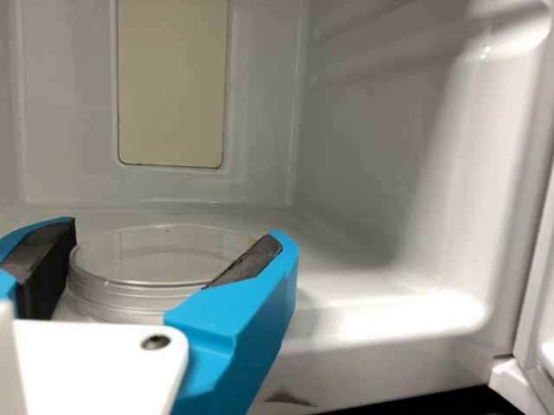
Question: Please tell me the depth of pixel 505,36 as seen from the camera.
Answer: 6.4 inches.

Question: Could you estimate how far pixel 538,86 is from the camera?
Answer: 6.0 inches.

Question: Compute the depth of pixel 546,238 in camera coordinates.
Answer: 6.1 inches.

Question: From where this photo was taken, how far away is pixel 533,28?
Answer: 6.0 inches.

